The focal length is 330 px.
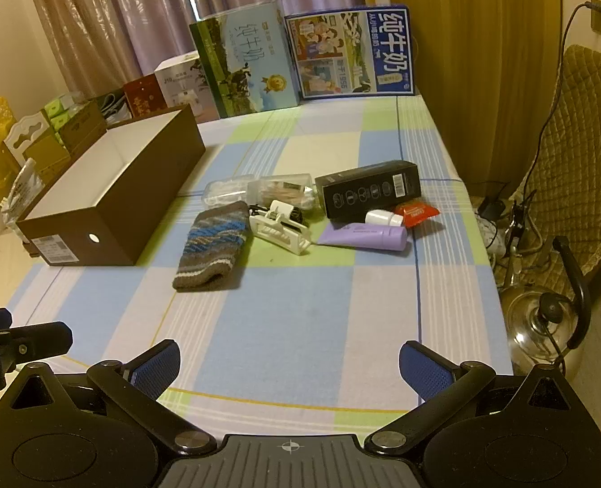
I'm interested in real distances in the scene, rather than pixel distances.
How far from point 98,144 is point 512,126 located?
1.104 meters

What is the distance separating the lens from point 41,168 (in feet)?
3.685

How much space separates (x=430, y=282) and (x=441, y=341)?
0.246 feet

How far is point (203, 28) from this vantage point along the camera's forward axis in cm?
61.8

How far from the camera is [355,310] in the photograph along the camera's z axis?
0.343m

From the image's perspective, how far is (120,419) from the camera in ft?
0.203

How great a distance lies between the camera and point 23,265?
1.035m

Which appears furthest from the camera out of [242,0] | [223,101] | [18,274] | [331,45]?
[242,0]

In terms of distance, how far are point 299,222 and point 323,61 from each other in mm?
479

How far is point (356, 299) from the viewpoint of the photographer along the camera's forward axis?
35.3 cm

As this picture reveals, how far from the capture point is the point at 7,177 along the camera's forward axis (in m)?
1.176

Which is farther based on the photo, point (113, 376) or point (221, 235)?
point (221, 235)

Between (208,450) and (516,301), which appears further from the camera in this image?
(516,301)

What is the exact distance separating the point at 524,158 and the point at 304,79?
2.376ft

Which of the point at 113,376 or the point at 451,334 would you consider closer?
the point at 113,376

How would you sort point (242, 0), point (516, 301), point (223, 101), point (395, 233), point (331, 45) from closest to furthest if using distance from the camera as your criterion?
point (395, 233)
point (516, 301)
point (331, 45)
point (223, 101)
point (242, 0)

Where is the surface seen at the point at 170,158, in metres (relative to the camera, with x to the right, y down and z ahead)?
(-0.231, -0.154, 0.555)

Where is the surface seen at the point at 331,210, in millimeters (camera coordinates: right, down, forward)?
(38, -41, 406)

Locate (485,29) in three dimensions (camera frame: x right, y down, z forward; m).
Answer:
(0.473, -0.554, 0.630)

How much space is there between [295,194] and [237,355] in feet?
0.733

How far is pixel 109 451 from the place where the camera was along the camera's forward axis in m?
0.045

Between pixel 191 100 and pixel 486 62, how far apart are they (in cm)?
77.6

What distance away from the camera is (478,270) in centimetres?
34.6
